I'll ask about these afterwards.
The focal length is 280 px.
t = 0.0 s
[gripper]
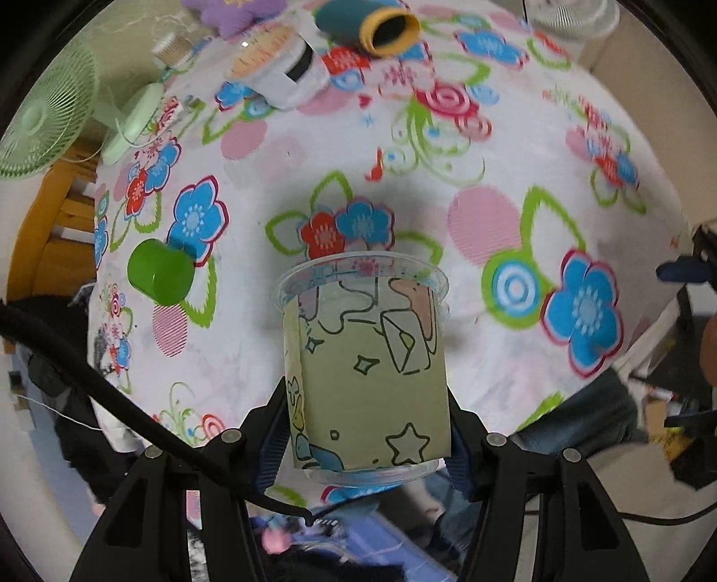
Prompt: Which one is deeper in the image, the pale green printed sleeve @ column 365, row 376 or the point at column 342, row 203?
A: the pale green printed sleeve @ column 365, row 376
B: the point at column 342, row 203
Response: B

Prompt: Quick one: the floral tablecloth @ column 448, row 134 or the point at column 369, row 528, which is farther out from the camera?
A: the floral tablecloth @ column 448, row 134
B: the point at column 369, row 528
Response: B

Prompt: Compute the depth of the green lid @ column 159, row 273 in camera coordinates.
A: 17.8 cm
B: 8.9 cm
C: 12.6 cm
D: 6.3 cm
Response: A

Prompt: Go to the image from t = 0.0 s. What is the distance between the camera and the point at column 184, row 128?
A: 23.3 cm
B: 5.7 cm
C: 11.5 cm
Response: A

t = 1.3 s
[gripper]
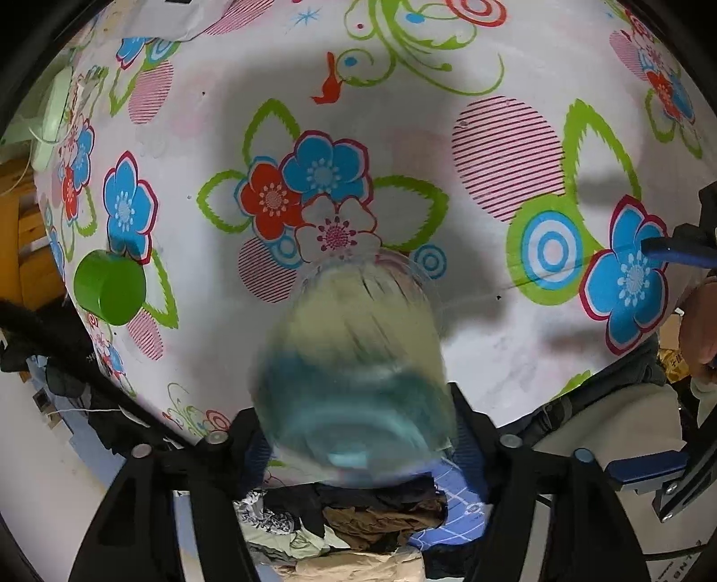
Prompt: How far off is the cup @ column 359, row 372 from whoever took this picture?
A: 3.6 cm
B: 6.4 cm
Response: B

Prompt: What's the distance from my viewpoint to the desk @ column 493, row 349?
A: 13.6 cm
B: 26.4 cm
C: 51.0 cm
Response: A

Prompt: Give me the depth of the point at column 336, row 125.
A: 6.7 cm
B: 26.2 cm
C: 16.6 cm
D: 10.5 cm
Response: D

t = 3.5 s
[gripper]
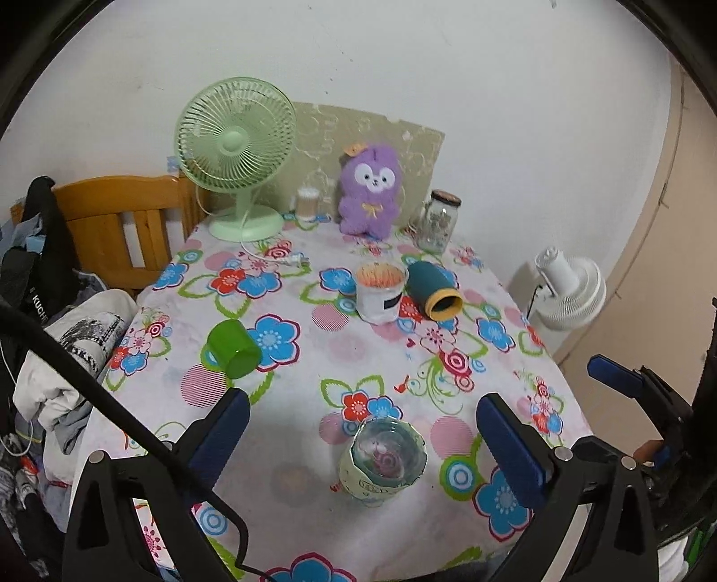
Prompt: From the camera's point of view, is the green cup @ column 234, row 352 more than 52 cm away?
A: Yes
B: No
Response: B

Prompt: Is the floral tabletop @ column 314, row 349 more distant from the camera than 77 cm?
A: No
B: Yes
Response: A

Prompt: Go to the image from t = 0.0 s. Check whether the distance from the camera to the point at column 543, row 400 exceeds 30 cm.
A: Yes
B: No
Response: B

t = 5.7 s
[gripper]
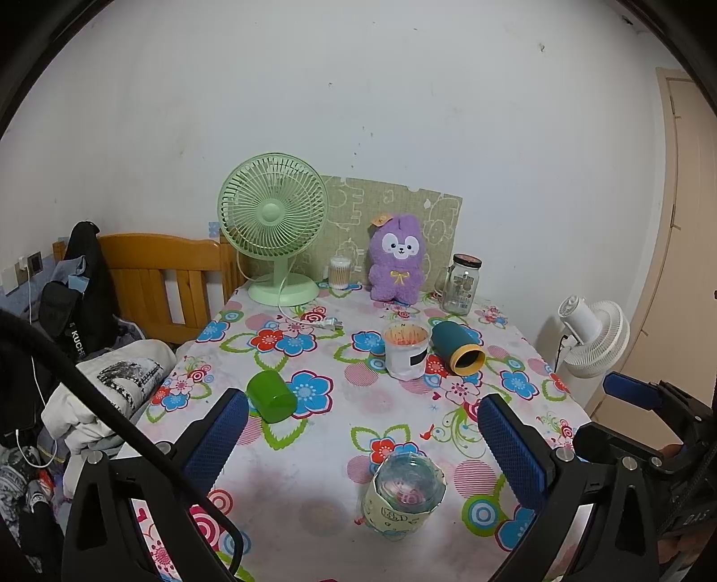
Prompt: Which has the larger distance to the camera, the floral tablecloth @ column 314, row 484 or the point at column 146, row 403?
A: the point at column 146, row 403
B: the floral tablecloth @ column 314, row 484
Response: A

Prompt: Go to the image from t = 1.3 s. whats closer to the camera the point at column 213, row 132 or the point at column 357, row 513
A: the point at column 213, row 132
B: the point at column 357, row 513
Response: A

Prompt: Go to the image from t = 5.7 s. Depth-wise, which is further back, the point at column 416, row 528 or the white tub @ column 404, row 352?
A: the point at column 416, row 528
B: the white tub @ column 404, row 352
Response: B

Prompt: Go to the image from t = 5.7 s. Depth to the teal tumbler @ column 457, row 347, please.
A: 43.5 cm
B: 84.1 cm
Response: A

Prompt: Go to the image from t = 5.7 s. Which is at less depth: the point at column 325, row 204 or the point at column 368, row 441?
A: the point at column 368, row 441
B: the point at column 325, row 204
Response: A

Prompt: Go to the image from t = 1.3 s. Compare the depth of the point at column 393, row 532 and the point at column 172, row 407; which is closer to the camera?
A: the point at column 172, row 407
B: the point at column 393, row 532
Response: A

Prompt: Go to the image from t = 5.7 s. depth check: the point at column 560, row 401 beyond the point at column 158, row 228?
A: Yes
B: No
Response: B

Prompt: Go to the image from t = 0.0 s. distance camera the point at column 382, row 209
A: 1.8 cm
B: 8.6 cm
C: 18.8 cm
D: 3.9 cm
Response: C

